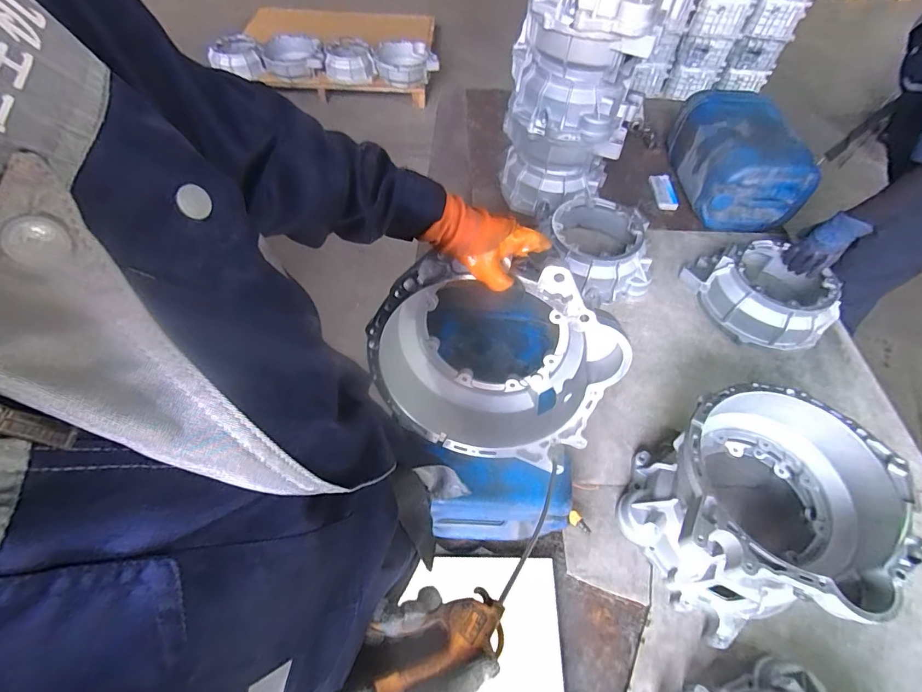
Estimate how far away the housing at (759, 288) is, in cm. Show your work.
Edge pixels: (680, 278), (837, 279)
Real span ≈ 40.5 cm
Apparent span = √((837 − 680)² + (279 − 278)²) = 157 px
Focal length ≈ 430 px
Distance = focal length × real span / apparent span = 430 × 40.5 / 157 = 110.9 cm
